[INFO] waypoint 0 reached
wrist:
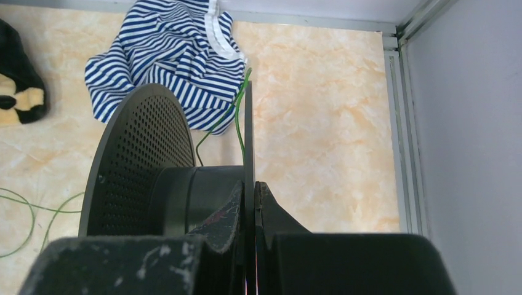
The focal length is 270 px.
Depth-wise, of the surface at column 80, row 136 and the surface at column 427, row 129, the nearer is the surface at column 80, row 136.
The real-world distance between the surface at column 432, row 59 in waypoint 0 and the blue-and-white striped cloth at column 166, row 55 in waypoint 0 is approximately 45.0 cm.
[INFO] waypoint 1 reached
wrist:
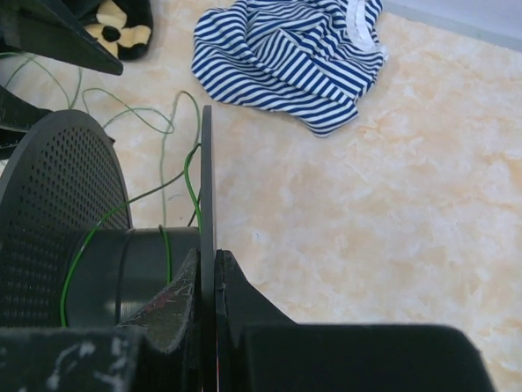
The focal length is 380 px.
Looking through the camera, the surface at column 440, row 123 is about 48.6 cm away.
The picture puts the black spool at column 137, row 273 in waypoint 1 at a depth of 15.9 cm.
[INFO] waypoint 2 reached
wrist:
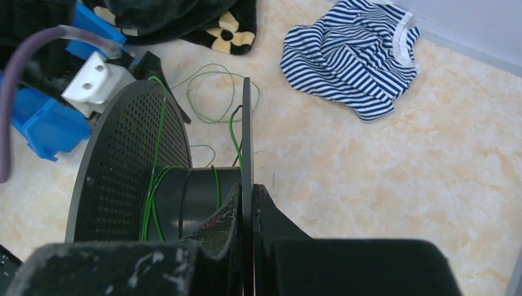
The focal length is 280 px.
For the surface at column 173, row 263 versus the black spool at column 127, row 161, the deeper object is the black spool at column 127, row 161.
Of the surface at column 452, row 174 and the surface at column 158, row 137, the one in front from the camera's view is the surface at column 158, row 137.
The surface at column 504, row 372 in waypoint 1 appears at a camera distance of 41.0 cm.
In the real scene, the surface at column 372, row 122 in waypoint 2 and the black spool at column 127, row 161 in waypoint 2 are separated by 43.6 cm, point to point.
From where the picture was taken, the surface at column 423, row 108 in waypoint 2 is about 48.7 cm away.
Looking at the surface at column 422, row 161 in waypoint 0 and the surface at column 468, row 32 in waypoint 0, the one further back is the surface at column 422, row 161 in waypoint 0.
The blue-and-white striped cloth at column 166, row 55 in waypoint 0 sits 38.3 cm from the camera.
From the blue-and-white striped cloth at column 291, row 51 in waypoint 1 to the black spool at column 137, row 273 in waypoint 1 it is 36.1 cm.
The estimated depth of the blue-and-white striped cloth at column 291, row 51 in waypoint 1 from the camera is 44.7 cm.
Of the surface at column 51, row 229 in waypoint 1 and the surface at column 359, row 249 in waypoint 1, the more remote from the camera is the surface at column 359, row 249 in waypoint 1.
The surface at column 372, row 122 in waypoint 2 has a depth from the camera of 48.7 cm.
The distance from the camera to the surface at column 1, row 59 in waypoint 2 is 26.9 cm.
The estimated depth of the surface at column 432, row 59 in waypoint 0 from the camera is 46.8 cm.
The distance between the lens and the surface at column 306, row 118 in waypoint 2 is 49.9 cm.
